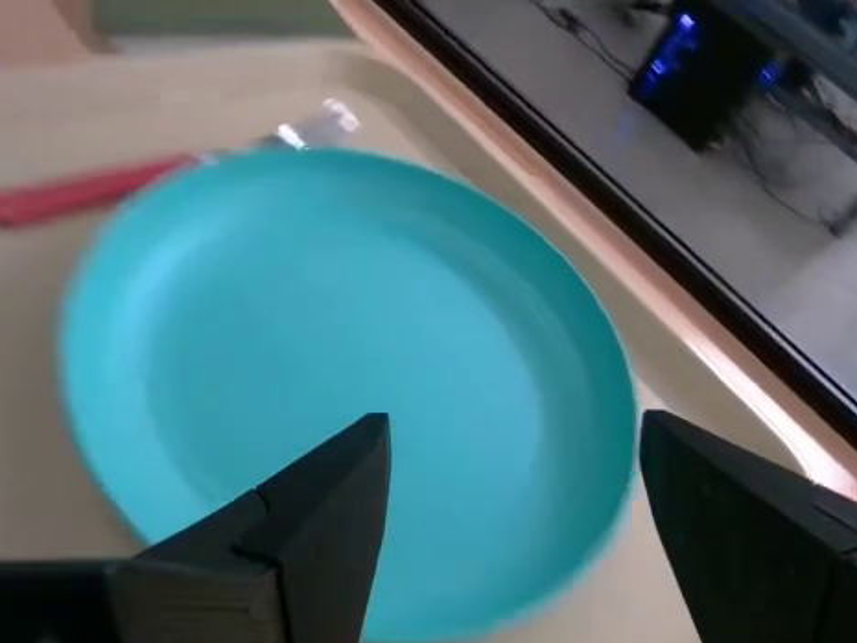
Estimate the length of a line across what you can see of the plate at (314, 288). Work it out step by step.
Physical size ≈ 24.3 cm
Opposite edges: (84, 259), (622, 510)
Size in the image = √((622 − 84)² + (510 − 259)²) = 594 px
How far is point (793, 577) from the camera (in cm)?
6.5
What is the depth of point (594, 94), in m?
2.679
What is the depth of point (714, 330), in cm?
40.5
